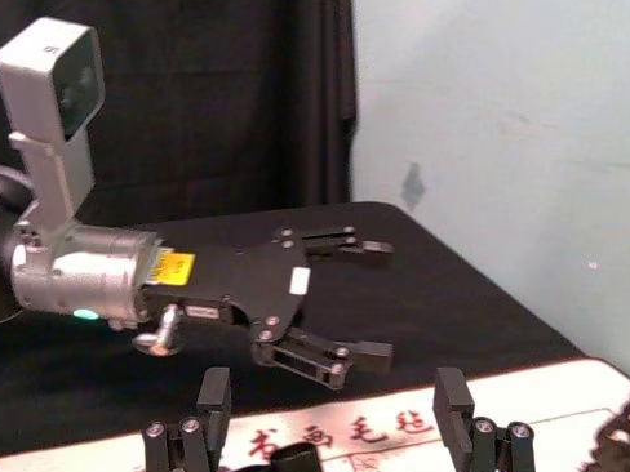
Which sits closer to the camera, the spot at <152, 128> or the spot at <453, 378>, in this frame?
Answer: spot at <453, 378>
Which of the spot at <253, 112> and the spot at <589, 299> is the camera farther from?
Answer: spot at <253, 112>
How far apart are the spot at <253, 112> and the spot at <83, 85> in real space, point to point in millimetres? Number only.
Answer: 679
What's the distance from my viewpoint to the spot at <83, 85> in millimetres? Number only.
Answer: 232
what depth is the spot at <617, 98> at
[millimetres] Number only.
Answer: 397
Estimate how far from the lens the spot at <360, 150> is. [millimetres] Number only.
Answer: 889
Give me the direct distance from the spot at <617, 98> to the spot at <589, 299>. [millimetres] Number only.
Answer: 173
